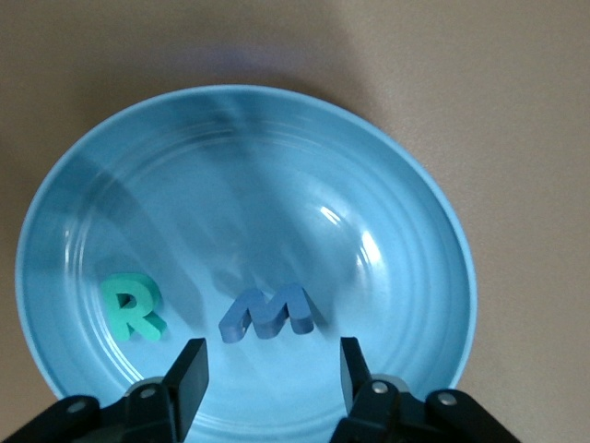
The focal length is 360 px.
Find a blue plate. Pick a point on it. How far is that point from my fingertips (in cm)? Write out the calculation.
Where the fingertips would meet: at (273, 352), depth ~ 16.4 cm
Blue plate: at (434, 211), depth ~ 14.1 cm
Forward = object depth - fingertip depth = 14.1 - 16.4 = -2.3 cm
Right of the fingertips ~ 6.5 cm
Down from the fingertips ~ -6.4 cm
Total distance = sqrt(forward**2 + right**2 + down**2) = sqrt((-2.3)**2 + 6.5**2 + (-6.4)**2) = 9.4 cm
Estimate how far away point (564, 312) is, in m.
0.174
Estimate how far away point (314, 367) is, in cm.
17.5
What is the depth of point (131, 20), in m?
0.140
